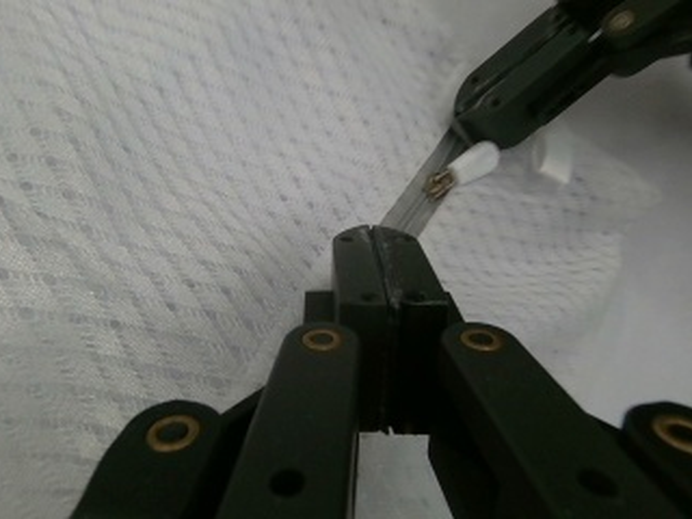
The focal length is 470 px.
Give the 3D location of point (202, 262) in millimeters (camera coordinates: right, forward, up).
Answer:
(-37, 119, -1)

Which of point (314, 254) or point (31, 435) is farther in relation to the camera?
point (314, 254)

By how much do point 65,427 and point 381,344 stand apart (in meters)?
0.071

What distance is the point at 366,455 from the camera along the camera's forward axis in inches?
4.55

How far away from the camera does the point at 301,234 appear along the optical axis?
5.16 inches

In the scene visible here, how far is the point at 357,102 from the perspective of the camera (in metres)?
0.153

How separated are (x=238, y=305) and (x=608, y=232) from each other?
13.6 cm

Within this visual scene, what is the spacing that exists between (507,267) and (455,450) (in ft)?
0.299

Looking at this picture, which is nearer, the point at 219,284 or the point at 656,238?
the point at 219,284

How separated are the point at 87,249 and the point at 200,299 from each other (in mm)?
29

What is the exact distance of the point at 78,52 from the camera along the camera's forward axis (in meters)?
0.124

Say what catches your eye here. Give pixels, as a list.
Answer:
- zipper band (411,210)

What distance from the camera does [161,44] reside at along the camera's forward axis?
13.4 centimetres

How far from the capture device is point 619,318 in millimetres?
165

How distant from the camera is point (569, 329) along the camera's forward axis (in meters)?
0.154

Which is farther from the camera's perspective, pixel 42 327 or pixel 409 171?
pixel 409 171

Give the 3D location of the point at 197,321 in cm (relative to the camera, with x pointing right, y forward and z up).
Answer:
(-3.6, 11.3, -1.5)

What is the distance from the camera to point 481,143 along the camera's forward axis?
152 mm
